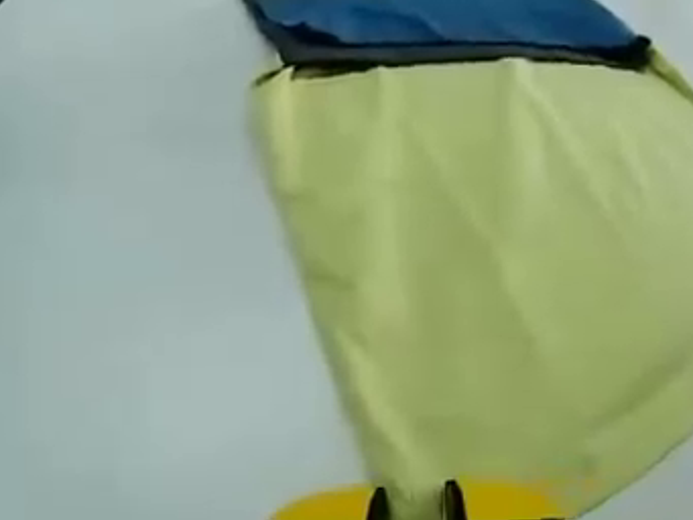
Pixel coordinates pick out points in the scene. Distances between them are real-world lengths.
point-to-point distance the spot at pixel (x=208, y=27)–the spot at pixel (x=291, y=263): 22 centimeters
dist the spot at pixel (x=559, y=224) to the spot at pixel (x=55, y=395): 22 centimeters
the spot at pixel (x=291, y=263) depth estimate: 16 centimeters
camera range gap the spot at pixel (x=559, y=224) over the spot at pixel (x=594, y=403): 4 centimeters
the spot at pixel (x=502, y=360) depth: 14 centimeters
camera-to-spot at pixel (x=360, y=53) distance: 23 centimeters
the spot at pixel (x=594, y=403) to the spot at pixel (x=360, y=53) dist: 21 centimeters
the spot at pixel (x=208, y=27) z distance from camera: 27 centimeters
